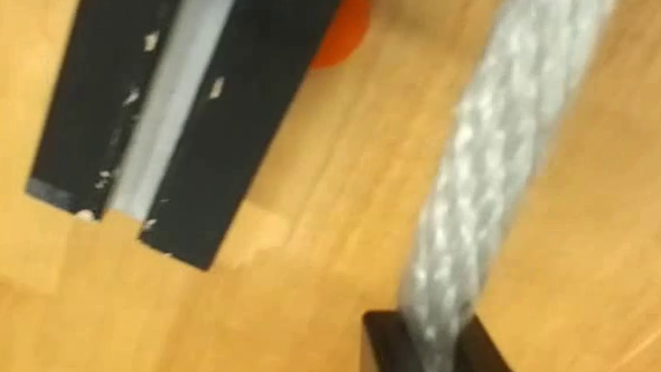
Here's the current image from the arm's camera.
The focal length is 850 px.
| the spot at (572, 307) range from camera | 35 centimeters |
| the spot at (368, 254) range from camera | 35 centimeters |
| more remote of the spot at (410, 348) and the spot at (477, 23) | the spot at (477, 23) |
